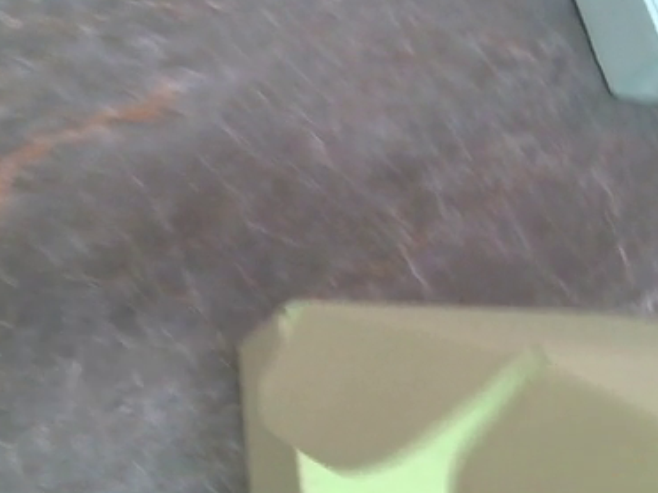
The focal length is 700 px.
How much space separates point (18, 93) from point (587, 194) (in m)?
0.277

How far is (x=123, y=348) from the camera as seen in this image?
22.4 centimetres

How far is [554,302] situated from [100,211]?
208 mm

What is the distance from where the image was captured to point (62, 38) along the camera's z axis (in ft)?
0.841

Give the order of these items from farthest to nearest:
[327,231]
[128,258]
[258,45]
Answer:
1. [258,45]
2. [327,231]
3. [128,258]

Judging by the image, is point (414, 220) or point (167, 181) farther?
point (414, 220)

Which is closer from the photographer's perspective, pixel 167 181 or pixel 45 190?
pixel 45 190

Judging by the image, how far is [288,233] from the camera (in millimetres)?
271

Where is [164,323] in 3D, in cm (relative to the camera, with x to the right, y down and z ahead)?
(-5.6, 2.6, 23.3)

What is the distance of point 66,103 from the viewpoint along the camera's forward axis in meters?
0.247

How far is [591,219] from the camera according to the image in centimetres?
36.4

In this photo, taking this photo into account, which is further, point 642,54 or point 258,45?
point 642,54

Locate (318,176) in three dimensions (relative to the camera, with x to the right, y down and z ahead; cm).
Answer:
(-0.4, -2.8, 28.8)

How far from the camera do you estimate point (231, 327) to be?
0.244m

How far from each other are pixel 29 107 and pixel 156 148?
4.5cm

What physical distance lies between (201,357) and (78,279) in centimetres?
4.8

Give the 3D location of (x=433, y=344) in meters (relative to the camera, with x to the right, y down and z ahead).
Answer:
(0.022, 0.021, 0.147)

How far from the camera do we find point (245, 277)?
255 mm

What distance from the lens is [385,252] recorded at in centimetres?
29.0

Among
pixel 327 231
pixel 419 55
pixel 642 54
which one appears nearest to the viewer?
pixel 327 231

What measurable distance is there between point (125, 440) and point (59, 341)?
0.037 metres

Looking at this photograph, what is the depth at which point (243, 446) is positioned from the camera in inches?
9.06

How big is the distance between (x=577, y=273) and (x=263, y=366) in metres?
0.184
